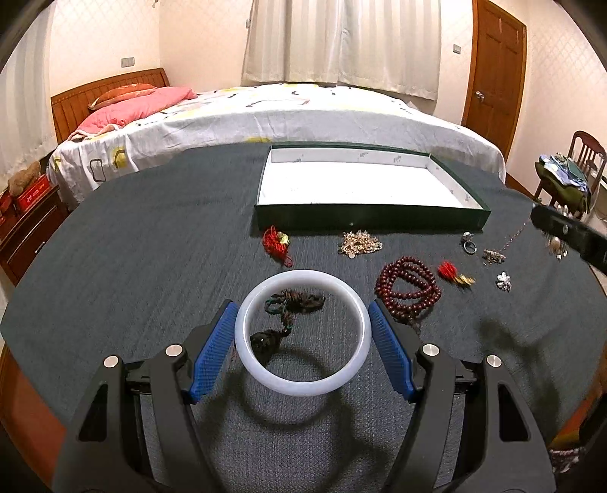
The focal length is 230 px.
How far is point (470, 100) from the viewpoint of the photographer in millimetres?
1481

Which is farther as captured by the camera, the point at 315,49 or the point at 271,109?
the point at 315,49

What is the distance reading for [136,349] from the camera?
14.7 cm

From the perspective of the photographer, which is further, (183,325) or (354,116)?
(354,116)

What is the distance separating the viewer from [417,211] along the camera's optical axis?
25.3 cm

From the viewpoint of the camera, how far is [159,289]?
0.650ft

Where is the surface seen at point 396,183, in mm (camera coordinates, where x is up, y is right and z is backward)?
(103, 155, -363)

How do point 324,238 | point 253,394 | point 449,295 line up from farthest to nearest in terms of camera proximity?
point 324,238 > point 449,295 > point 253,394

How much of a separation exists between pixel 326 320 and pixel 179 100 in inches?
64.96

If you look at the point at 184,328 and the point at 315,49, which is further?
the point at 315,49

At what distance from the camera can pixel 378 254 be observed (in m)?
0.24

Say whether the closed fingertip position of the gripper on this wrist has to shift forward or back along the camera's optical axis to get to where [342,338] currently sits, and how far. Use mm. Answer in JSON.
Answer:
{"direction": "forward", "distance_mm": 39}

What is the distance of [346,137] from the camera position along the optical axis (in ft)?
1.93

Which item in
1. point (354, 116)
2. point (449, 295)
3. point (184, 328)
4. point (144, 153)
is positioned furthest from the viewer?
point (144, 153)

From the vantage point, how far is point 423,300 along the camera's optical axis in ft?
0.63

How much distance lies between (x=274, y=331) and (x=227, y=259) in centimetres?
9.5

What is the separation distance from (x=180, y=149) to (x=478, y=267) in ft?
2.58

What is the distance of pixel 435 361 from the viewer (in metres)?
0.06

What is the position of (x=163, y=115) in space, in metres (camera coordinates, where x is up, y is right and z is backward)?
(0.560, -0.608, -0.765)

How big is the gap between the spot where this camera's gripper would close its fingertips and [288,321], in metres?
0.06

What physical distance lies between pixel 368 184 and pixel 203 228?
252mm

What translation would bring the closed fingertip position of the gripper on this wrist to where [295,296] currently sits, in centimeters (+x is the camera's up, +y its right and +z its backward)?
(-0.8, -0.7, -6.3)

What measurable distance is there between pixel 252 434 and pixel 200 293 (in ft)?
0.43

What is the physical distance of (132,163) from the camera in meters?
0.63

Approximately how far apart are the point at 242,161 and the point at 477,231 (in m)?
0.43

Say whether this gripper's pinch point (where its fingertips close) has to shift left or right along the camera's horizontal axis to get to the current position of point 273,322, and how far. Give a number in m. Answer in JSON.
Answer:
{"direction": "left", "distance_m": 0.025}

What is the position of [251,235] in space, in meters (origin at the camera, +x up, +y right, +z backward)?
(0.011, -0.060, -0.261)
